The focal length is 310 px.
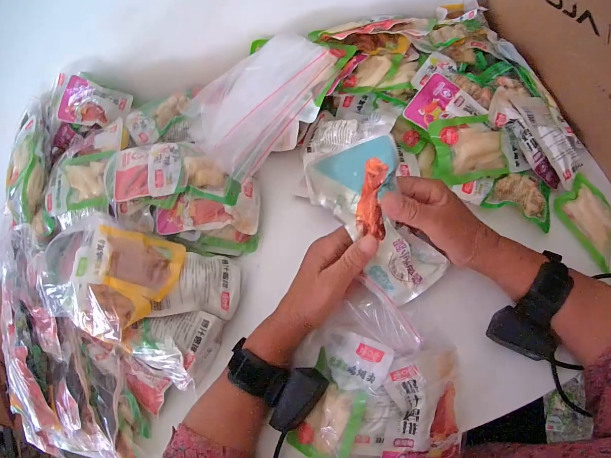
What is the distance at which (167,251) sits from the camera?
0.338 m

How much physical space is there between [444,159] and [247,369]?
1.011 feet

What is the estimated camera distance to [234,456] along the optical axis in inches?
9.26

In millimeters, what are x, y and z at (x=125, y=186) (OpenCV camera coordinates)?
(-231, -55, 344)

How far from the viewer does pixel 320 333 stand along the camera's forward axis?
1.000 feet

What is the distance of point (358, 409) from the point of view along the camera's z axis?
236 millimetres

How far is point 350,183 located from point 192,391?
0.994 ft

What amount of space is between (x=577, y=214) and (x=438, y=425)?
284 millimetres

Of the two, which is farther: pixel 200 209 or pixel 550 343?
pixel 200 209

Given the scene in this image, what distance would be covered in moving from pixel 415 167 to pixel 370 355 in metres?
0.224

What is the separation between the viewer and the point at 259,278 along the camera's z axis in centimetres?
38.2

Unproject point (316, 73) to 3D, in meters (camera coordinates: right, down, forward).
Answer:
(0.010, -0.206, 0.375)

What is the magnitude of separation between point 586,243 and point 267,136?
0.413m

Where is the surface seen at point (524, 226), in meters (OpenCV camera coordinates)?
(0.241, -0.004, 0.281)

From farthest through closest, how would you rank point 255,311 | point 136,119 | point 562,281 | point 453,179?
point 136,119
point 255,311
point 453,179
point 562,281

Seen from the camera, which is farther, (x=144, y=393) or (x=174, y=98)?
(x=174, y=98)

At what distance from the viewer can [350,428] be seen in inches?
9.15

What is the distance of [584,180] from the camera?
0.266 meters

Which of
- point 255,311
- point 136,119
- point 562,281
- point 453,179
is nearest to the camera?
point 562,281

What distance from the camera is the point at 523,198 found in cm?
27.8

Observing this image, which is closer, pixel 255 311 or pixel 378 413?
pixel 378 413

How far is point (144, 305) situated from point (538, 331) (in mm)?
387

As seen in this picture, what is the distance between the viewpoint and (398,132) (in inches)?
15.06
